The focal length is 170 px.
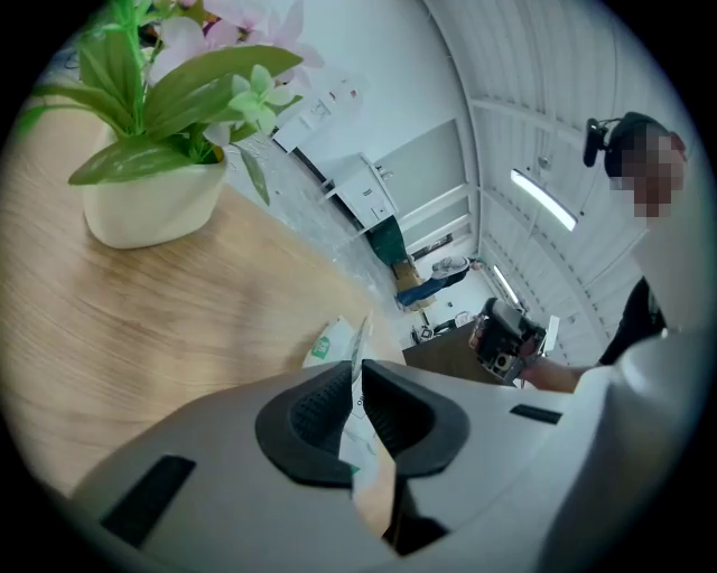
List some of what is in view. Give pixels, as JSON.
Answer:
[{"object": "lid", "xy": [360, 421]}]

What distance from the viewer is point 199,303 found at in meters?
0.110

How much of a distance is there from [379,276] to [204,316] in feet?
8.556

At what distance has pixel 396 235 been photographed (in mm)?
2960

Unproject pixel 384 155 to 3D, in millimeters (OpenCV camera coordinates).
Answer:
(453, -1998, 2268)

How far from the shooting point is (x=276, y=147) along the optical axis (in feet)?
5.093

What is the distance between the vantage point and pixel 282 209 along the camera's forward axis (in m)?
1.152

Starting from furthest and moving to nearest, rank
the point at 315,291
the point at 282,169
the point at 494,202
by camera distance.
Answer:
the point at 494,202, the point at 282,169, the point at 315,291

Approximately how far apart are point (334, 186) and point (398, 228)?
130.0cm

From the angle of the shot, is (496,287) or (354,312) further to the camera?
(496,287)

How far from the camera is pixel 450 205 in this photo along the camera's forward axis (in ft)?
11.308

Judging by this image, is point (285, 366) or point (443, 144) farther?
point (443, 144)

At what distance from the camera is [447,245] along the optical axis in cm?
454.5

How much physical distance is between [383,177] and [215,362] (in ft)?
9.895

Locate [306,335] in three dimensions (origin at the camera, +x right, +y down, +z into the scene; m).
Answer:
(-0.062, 0.067, 0.202)

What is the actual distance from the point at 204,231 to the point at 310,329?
6.66 inches

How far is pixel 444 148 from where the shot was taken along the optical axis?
2325 mm

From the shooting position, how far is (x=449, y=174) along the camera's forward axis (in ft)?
9.189
